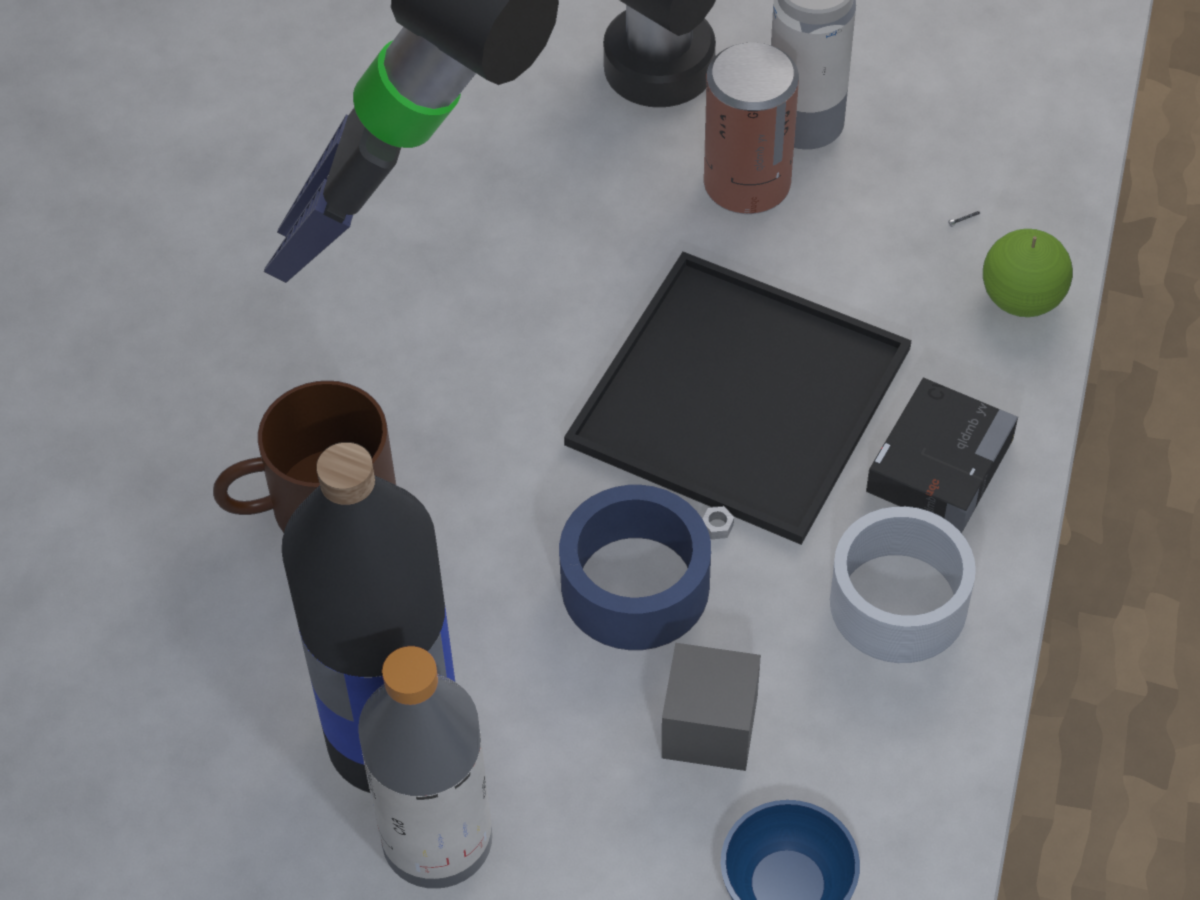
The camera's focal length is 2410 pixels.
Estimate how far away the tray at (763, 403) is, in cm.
174.6
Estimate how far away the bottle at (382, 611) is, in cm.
140.0
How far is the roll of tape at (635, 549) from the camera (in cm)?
161.6
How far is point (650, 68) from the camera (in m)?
1.85
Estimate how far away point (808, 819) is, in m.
1.50
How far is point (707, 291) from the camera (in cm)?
176.3
